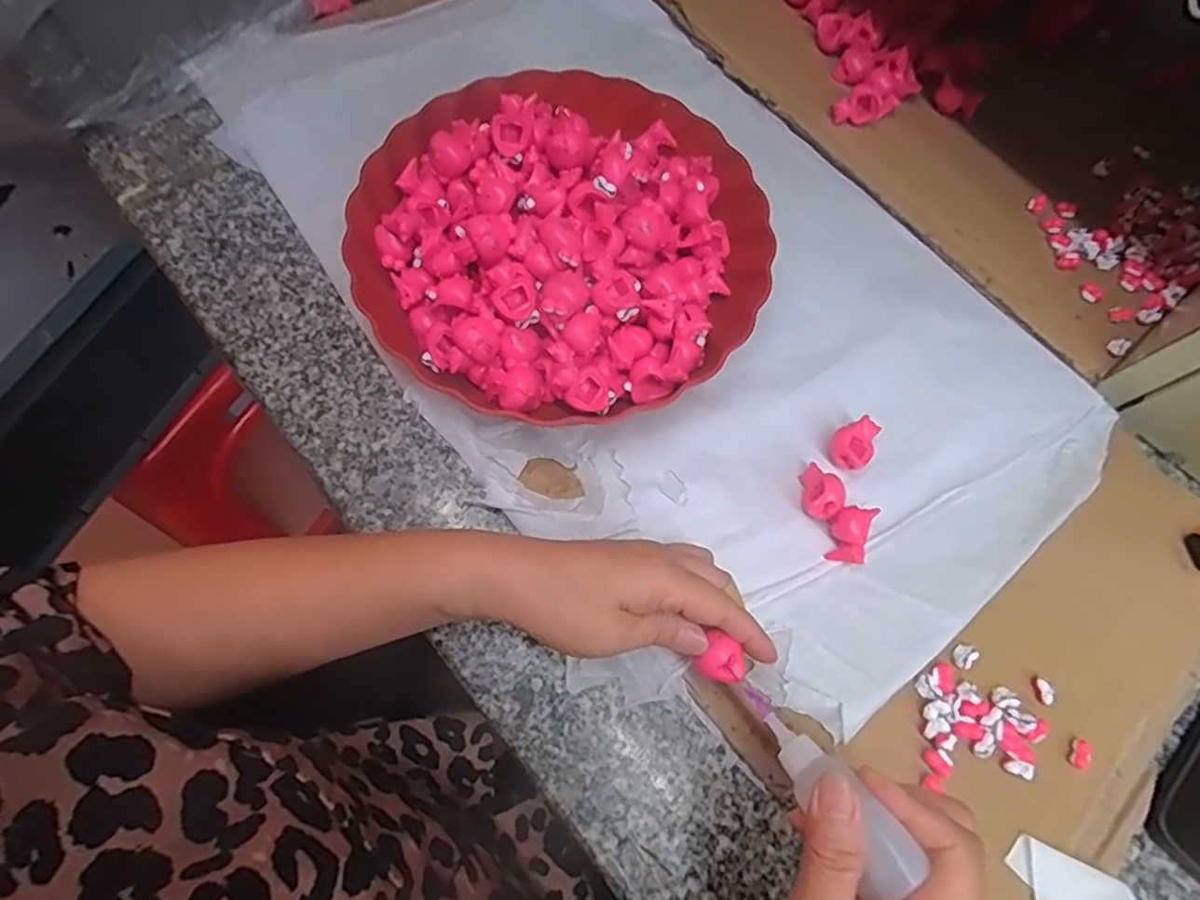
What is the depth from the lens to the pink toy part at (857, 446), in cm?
37.5
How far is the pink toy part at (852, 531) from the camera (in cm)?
35.0
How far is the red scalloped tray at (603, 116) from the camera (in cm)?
38.4
